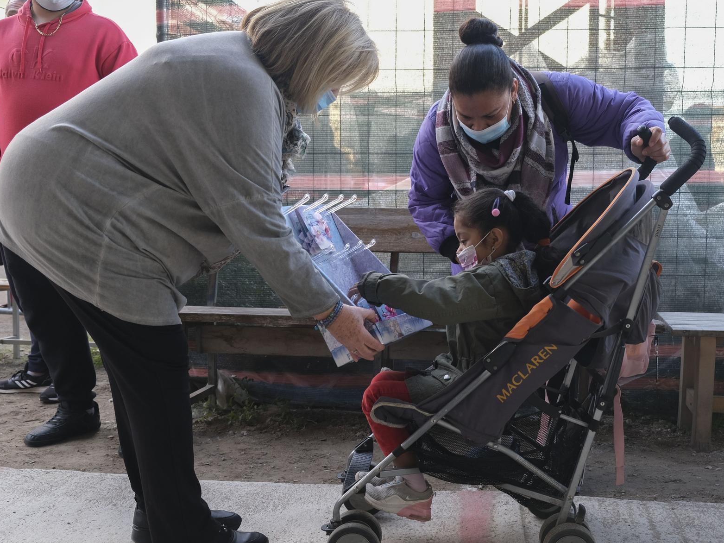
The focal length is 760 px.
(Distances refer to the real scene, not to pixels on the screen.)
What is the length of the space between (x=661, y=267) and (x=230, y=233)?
1.25 metres

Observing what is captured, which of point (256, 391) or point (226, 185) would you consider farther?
point (256, 391)

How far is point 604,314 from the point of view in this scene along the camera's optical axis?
2.10m

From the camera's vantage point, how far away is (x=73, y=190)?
6.33 feet

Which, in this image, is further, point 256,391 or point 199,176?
point 256,391

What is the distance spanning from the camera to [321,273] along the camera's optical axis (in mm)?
2131

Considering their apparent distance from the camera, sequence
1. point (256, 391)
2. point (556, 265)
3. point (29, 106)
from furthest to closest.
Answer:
point (256, 391) > point (29, 106) > point (556, 265)

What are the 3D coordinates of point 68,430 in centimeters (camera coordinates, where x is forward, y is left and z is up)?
(355, 137, -74)

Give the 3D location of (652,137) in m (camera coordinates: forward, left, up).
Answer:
(2.26, -0.86, 0.39)

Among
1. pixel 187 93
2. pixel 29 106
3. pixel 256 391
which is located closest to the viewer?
pixel 187 93

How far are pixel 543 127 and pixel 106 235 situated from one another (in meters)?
1.49

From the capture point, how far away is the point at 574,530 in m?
2.21

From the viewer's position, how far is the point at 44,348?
3417mm

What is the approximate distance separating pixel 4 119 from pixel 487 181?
2078mm

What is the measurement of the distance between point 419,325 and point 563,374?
55 cm

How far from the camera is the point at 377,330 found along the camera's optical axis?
89.3 inches

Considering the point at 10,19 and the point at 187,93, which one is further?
the point at 10,19

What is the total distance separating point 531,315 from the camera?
6.71ft

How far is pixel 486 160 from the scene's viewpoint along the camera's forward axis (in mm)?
2671

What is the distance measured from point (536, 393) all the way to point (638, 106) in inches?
42.2

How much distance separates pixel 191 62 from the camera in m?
1.89

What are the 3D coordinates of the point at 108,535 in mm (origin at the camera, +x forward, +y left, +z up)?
(2531, 847, -881)

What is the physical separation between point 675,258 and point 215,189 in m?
2.73
